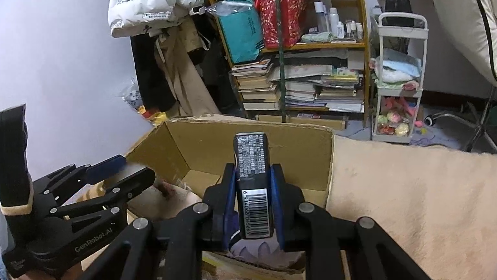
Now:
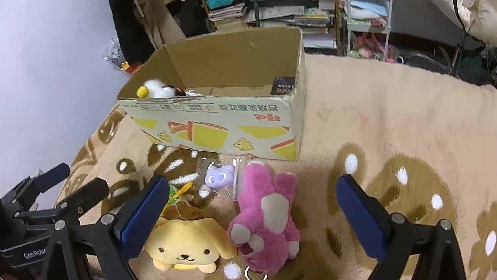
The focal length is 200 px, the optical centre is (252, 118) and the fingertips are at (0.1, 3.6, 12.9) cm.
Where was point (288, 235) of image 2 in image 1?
out of view
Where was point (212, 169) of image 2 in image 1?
out of view
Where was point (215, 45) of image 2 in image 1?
[225, 133]
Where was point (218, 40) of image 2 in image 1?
[231, 128]
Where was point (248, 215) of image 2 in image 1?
out of view
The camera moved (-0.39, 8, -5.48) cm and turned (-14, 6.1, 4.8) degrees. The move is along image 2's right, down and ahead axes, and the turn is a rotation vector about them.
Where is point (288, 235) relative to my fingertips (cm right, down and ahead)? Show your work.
In image 1: out of view, so can't triangulate
Estimated depth ≈ 17.4 cm
Right of the camera ≈ 3.6 cm
Down from the camera ≈ 11.7 cm
From the fingertips = (right, down, depth) - fingertips = (3.6, 11.7, 17.4) - (0.1, 3.6, 12.9) = (3.5, 8.1, 4.5) cm
If I closed now, would that point be between the fingertips? no
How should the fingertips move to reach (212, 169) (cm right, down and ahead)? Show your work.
In image 1: out of view, so can't triangulate
Estimated depth ≈ 25.1 cm
Right of the camera ≈ -5.2 cm
Down from the camera ≈ 6.6 cm
From the fingertips = (right, down, depth) - fingertips = (-5.2, 6.6, 25.1) - (0.1, 3.6, 12.9) = (-5.3, 3.0, 12.2) cm
If I closed now, would that point be between the fingertips? no
